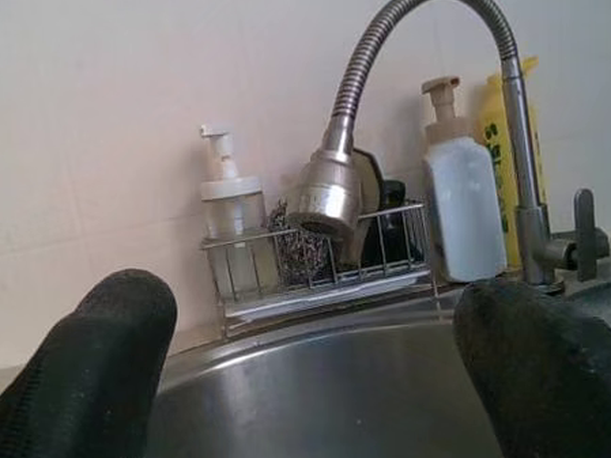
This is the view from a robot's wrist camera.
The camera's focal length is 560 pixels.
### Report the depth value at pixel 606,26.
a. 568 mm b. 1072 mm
a. 568 mm

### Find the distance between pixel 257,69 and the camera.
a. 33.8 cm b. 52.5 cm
b. 52.5 cm

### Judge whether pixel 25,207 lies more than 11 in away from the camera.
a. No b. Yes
b. Yes

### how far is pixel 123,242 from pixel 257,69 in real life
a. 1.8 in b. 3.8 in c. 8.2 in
c. 8.2 in

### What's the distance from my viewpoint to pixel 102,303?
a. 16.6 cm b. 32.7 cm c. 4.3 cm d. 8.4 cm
d. 8.4 cm

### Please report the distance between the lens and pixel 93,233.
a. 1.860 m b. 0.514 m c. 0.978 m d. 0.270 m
b. 0.514 m

